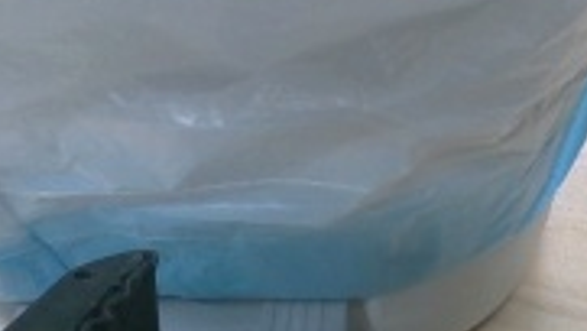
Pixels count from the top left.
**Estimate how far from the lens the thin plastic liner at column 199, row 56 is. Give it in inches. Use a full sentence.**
The distance between the lens and the thin plastic liner at column 199, row 56 is 3.4 inches.

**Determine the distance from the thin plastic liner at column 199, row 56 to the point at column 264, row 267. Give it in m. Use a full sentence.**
A string stretched from the thin plastic liner at column 199, row 56 to the point at column 264, row 267 would measure 0.046 metres.

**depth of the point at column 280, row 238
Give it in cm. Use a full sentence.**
The distance from the camera to the point at column 280, row 238 is 11.2 centimetres.

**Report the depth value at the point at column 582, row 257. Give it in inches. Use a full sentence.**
The z-distance from the camera to the point at column 582, row 257 is 6.7 inches.

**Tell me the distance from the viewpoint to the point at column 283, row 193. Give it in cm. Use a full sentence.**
Along the camera's viewing axis, the point at column 283, row 193 is 10.1 centimetres out.

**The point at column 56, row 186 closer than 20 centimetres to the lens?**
Yep.

